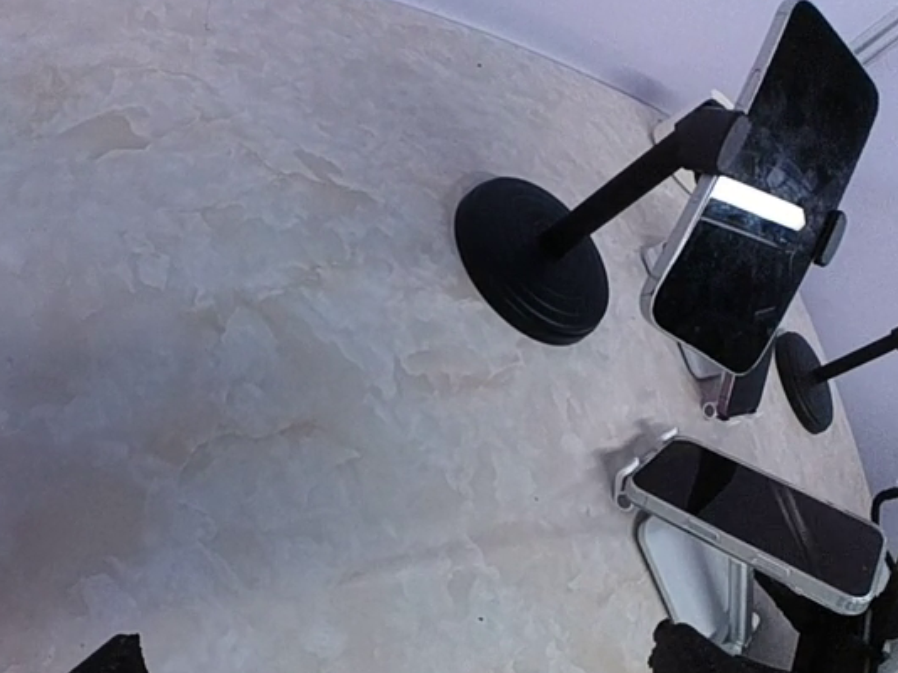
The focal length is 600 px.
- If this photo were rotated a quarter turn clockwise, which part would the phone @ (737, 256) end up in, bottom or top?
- Bottom
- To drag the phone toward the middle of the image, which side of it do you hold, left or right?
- Left
